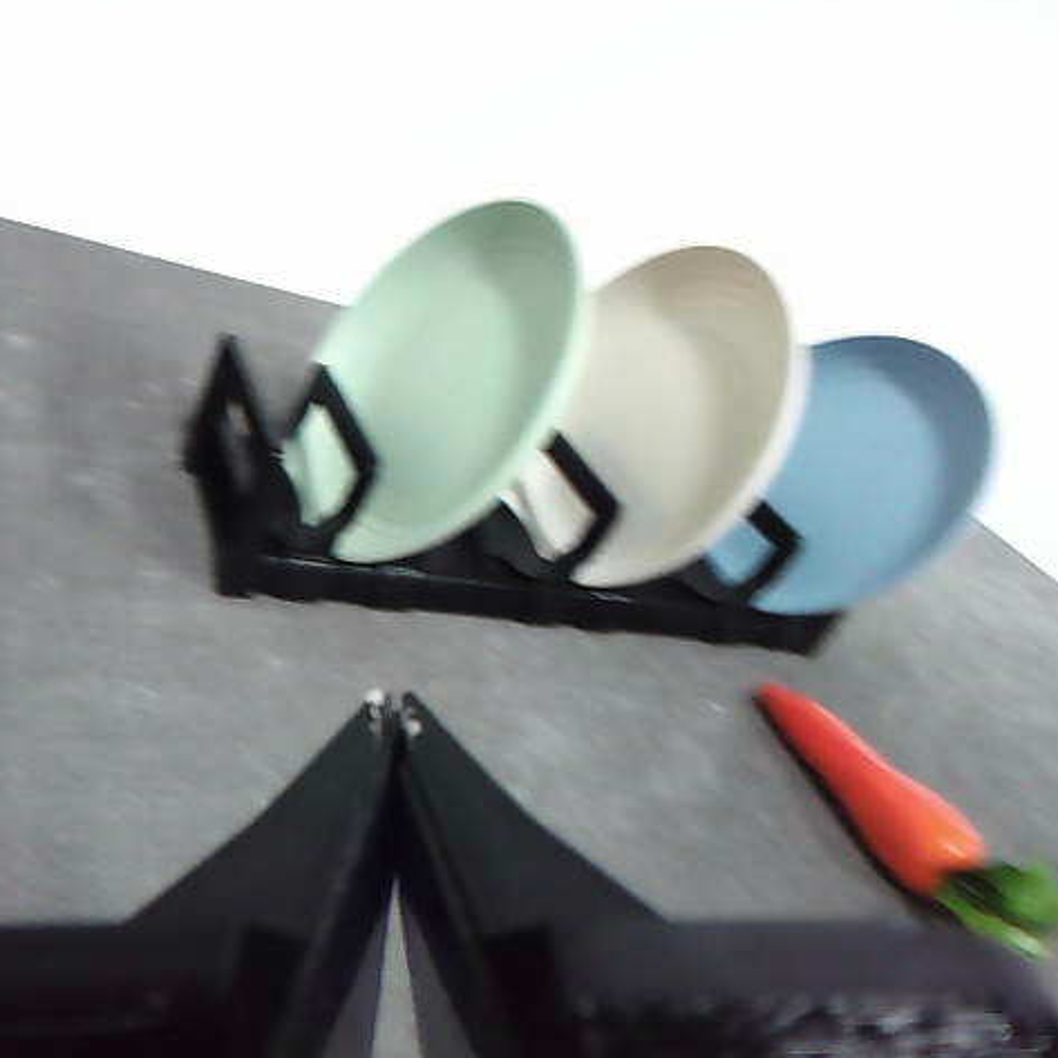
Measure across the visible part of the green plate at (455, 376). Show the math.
True size: about 18.5 cm
Opposite edges: (318, 526), (566, 230)
Size in pixels = sqrt((566 - 318)^2 + (526 - 230)^2) = 386 px
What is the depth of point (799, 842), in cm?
48.6
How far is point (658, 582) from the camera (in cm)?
63.3
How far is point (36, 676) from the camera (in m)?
0.388
